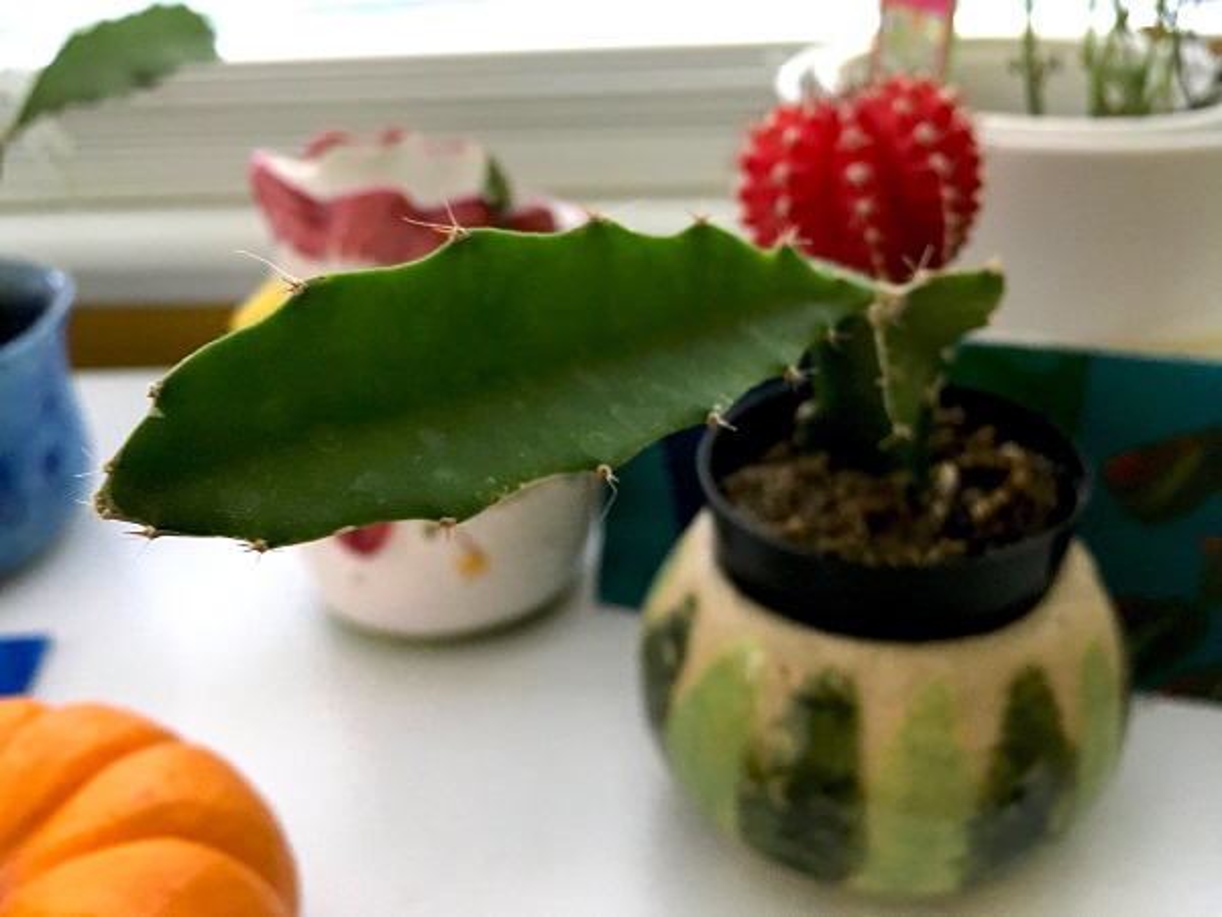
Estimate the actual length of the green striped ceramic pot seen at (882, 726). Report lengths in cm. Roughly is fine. 8 cm
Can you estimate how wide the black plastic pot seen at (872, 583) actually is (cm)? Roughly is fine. 6 cm
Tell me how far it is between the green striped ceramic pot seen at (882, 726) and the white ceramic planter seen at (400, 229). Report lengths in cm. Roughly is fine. 15 cm
